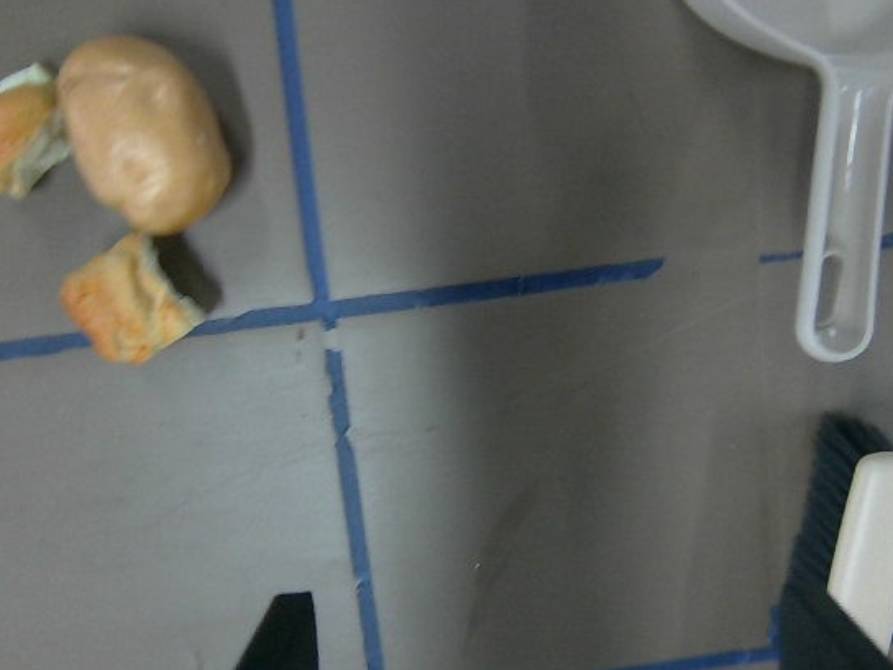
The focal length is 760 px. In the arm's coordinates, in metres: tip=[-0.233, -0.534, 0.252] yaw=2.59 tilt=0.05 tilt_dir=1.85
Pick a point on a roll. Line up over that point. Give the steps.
Roll: at (143, 130)
Going straight down, the gripper lands at: (492, 370)
Offset right in the picture ≈ -0.156 m
Offset up in the picture ≈ 0.124 m
Picture right, in the arm's axes = (cos(yaw), sin(yaw)) = (cos(2.59), sin(2.59)) = (-0.852, 0.524)
Picture up, in the arm's axes = (-sin(yaw), cos(yaw)) = (-0.524, -0.852)
Move = offset right × picture right + offset up × picture up = -0.156 × (-0.852, 0.524) + 0.124 × (-0.524, -0.852) = (0.068, -0.187) m
Target = tip + move = (-0.233, -0.534) + (0.068, -0.187) = (-0.165, -0.721) m
Length of the move = √(0.068² + (-0.187)²) = 0.199 m
Already lined up (within 0.02 m)? 0.199 ≥ 0.02, so no
